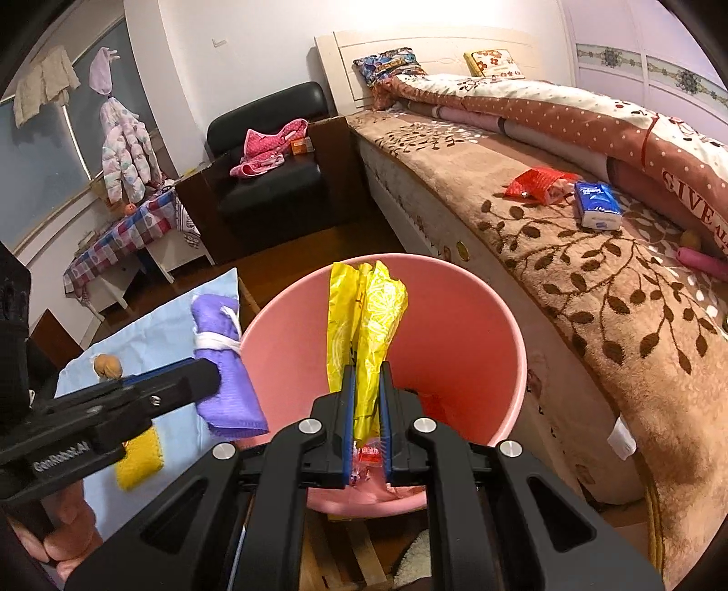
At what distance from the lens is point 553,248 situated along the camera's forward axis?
0.842ft

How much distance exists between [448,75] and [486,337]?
171.4 cm

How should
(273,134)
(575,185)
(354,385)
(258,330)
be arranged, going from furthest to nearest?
1. (273,134)
2. (575,185)
3. (258,330)
4. (354,385)

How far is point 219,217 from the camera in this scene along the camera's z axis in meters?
1.24

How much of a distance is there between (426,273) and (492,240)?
0.465 feet

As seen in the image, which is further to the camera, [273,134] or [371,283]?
[273,134]

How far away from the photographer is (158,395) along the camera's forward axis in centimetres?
9.0

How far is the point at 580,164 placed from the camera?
34.4 centimetres

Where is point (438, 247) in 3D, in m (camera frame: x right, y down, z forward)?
(0.162, -0.114, 0.601)

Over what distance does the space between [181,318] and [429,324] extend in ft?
1.04

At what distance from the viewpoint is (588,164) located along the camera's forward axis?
0.32 metres

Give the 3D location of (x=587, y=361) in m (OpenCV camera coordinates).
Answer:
(0.200, 0.056, 0.191)

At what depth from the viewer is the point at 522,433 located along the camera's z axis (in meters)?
0.38

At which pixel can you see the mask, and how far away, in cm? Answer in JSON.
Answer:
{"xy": [223, 364], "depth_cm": 13.3}

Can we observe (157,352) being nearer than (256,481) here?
No

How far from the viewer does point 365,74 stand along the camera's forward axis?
130.4cm

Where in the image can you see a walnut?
(108, 366)

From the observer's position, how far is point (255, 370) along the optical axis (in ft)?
0.73

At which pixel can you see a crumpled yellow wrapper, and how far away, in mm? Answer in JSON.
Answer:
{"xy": [364, 318], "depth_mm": 128}

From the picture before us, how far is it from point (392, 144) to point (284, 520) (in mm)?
842
